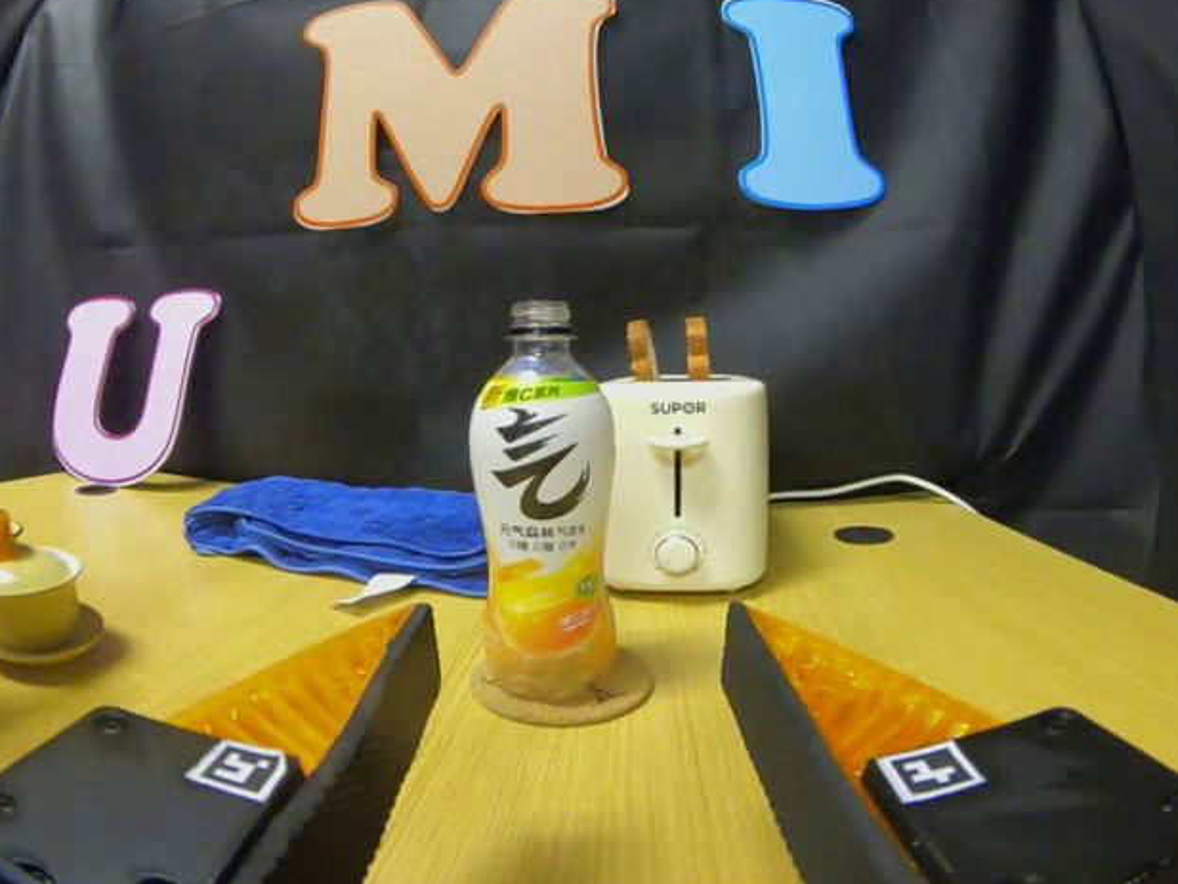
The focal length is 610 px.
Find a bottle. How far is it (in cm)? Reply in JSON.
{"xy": [539, 430], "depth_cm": 23.1}
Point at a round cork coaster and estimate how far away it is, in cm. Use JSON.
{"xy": [623, 688], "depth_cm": 26.7}
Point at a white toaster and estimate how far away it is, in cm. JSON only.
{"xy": [692, 468], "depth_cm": 39.1}
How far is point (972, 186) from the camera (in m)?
0.586
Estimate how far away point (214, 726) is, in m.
0.075
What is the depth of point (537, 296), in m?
0.655
